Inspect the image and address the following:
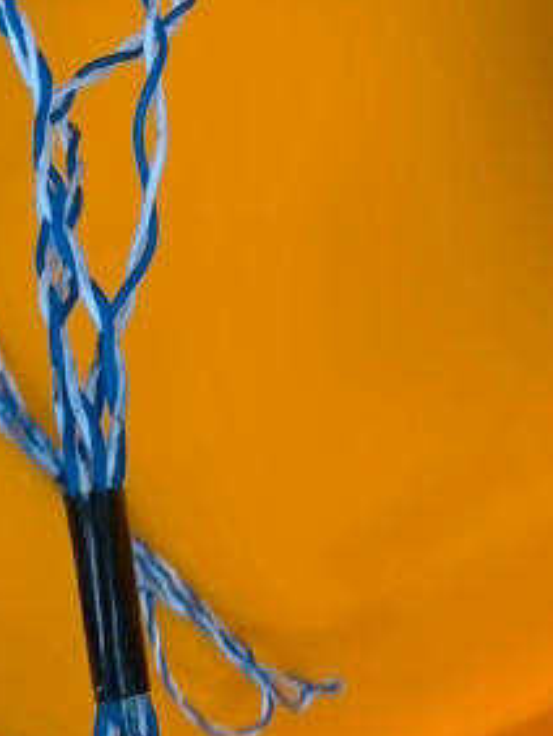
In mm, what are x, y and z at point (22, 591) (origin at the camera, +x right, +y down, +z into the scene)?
(-57, 50, 223)

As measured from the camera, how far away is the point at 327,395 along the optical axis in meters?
0.213

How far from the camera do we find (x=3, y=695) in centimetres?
23.5

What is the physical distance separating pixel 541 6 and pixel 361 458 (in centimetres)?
9.2

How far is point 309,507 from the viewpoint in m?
0.223

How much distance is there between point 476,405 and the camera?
0.718 feet

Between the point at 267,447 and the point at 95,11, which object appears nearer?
the point at 95,11

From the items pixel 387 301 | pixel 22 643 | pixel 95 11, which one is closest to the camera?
pixel 95 11

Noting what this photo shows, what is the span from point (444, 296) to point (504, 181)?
0.024 metres

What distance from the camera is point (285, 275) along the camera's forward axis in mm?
202

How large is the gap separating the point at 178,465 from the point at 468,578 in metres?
0.071

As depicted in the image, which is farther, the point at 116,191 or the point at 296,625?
the point at 296,625

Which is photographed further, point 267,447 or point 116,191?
point 267,447

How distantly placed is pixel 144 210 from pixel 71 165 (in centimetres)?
1.6

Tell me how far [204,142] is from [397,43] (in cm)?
3.8

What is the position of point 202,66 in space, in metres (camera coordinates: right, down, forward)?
(-0.013, -0.053, 0.185)

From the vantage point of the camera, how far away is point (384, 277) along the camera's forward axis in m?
0.205

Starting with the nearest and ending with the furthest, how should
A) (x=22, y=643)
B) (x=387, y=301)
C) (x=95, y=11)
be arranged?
1. (x=95, y=11)
2. (x=387, y=301)
3. (x=22, y=643)

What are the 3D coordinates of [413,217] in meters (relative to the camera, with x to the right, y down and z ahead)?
(0.025, -0.028, 0.201)

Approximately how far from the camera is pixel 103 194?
0.192 meters

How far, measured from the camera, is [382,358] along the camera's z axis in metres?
0.212

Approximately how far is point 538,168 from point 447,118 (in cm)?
2.0

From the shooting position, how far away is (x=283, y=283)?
7.97 inches
